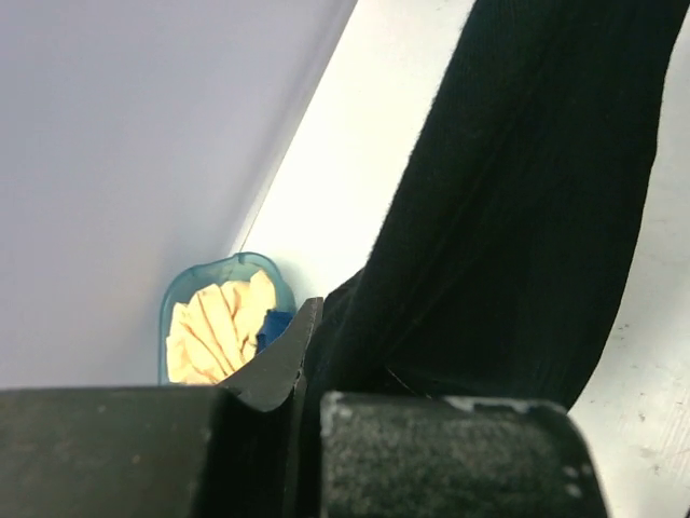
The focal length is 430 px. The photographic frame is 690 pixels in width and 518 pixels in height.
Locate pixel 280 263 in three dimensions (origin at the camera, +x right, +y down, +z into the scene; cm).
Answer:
(-10.7, 0.0, 73.3)

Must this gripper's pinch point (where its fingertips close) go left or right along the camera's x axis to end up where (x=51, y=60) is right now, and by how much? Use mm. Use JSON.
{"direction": "left", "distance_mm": 316}

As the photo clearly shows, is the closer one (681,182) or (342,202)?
(681,182)

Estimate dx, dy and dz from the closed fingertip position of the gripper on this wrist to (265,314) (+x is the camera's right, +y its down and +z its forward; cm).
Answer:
(-11.3, 6.1, 50.4)

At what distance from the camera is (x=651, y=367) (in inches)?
18.53

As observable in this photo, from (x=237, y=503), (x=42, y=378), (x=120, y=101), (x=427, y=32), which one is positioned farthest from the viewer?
(x=427, y=32)

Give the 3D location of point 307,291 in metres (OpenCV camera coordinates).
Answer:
(-0.057, 0.046, 0.697)

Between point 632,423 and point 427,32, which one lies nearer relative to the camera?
point 632,423

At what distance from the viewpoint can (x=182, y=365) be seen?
683 millimetres

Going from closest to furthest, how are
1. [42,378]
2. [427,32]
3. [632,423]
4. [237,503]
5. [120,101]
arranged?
[237,503] → [632,423] → [120,101] → [42,378] → [427,32]

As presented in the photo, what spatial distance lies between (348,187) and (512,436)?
68.7cm

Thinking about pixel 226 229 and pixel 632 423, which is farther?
pixel 226 229

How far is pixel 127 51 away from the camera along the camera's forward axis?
519 mm

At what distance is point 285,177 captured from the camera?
76.8 cm

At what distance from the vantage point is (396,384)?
79 millimetres

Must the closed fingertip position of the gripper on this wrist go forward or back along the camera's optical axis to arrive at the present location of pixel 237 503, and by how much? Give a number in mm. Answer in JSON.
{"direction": "back", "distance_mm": 105}

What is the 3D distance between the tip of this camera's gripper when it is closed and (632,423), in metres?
0.485

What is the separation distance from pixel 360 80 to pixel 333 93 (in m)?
0.054

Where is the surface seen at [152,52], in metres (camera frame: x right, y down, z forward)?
(-0.246, -0.273, 0.543)

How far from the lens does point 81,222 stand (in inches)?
21.99

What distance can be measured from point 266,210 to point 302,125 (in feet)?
0.556

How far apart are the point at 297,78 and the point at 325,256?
33.3 cm

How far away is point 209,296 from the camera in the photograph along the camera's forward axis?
708 mm

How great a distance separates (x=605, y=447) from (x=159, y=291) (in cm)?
66.8

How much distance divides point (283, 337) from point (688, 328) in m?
0.536

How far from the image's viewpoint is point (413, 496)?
2.9 cm

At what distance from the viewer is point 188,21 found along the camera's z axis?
56.4 centimetres
